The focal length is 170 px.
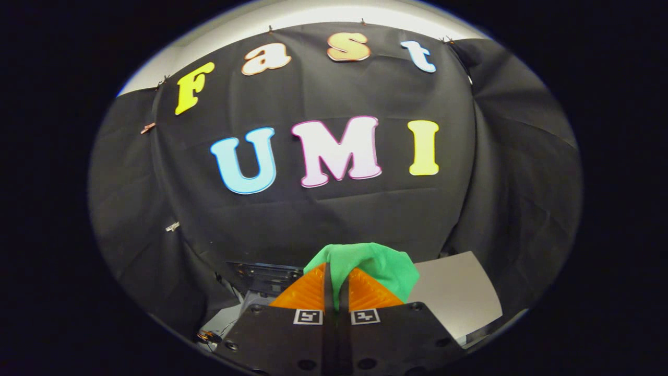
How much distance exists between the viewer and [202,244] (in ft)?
2.661

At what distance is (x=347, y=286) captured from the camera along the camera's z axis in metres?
0.103

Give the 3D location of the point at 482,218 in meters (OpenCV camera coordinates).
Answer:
(0.780, 0.144, 0.667)

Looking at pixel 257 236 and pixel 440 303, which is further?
pixel 257 236

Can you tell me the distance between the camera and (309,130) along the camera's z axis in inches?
24.97

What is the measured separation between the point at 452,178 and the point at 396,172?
322 mm

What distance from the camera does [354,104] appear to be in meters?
0.599

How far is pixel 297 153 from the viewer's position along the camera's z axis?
2.196 ft

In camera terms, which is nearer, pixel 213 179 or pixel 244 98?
pixel 244 98

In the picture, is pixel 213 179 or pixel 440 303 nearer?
pixel 440 303

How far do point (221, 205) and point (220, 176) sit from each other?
0.176 metres

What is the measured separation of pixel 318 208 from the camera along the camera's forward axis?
775 millimetres

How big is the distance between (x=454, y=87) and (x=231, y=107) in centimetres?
105.6

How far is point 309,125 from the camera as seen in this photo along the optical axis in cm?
62.5

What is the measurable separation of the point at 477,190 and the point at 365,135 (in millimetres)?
677

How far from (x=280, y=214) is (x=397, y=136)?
0.669 metres

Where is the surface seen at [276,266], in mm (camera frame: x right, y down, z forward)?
(-184, 243, 449)

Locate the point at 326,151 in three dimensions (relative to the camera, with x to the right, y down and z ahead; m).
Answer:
(-0.044, -0.206, 0.674)

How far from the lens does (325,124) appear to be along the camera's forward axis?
62.8 centimetres

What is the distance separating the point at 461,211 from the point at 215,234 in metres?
1.456

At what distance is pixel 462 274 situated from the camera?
0.295 metres

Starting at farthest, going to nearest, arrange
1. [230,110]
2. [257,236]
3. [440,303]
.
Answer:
1. [257,236]
2. [230,110]
3. [440,303]

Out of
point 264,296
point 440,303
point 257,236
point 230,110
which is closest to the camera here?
point 440,303
